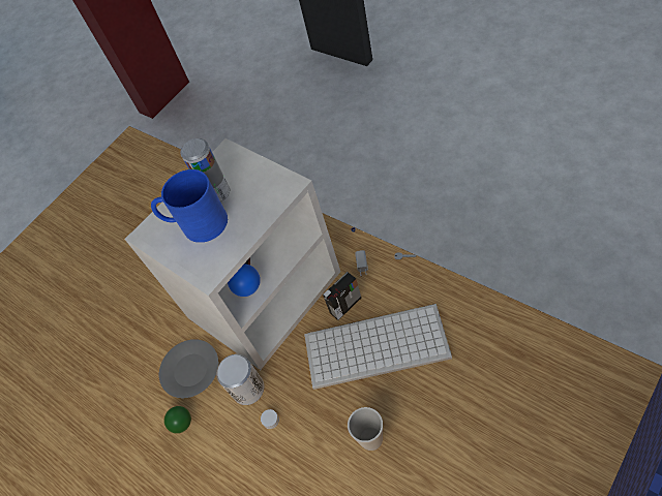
The point at 332,70 is how far from the camera in cm? Answer in a sentence.
Answer:
The distance between the camera and the point at 332,70 comes out to 283 centimetres.
I want to know how far the can @ 240,379 is from the camera. In cm, please. Answer in a sentence.
Answer:
The can @ 240,379 is at a depth of 125 centimetres.
Less than 200 centimetres from the camera: is that where the mug @ 196,216 is?
Answer:
yes
